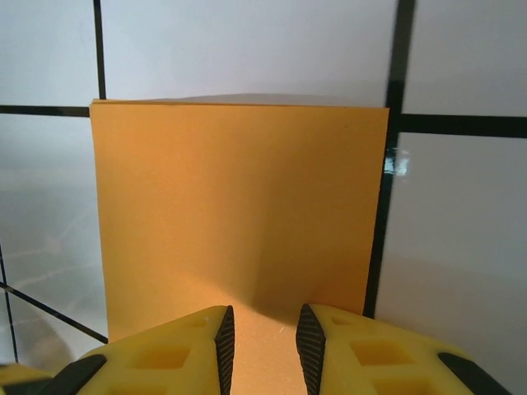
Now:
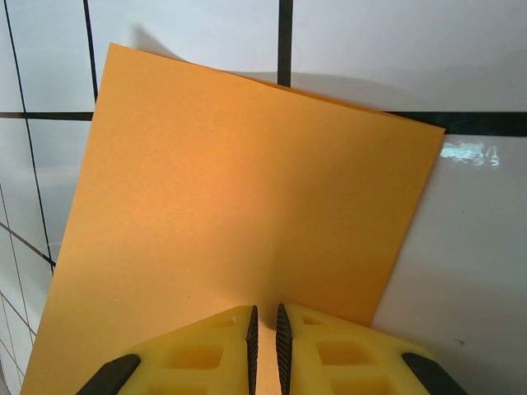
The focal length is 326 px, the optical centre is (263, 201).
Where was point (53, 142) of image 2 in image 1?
[22, 142]
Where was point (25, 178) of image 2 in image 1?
out of view
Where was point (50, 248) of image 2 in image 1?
[6, 271]
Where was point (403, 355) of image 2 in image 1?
on the gripper
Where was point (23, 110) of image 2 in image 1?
out of view
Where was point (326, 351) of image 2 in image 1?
on the gripper
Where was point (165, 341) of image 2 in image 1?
on the gripper
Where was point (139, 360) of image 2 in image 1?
on the gripper
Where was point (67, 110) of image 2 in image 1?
[50, 104]
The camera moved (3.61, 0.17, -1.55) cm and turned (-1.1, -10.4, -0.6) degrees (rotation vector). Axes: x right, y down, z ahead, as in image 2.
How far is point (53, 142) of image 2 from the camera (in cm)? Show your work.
In image 1: (22, 142)
Lens distortion: small
Corrected for the turn = (22, 142) rotated by (1.1, 10.4, 0.6) degrees = (103, 140)
Parallax in x = 103 - 53 = 50 px
Pixels from centre = 103 - 263 = -160 px
Depth = (focal length * move right - pixels from centre * move ahead) / parallax = (326 * 3.61 - (-160) * (-1.55)) / 50 = (1176.86 - 248) / 50 = 928.86 / 50 = 18.6 cm
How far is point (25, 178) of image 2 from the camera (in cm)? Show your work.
In image 1: out of view, so can't triangulate
Depth by eye: about 22.9 cm
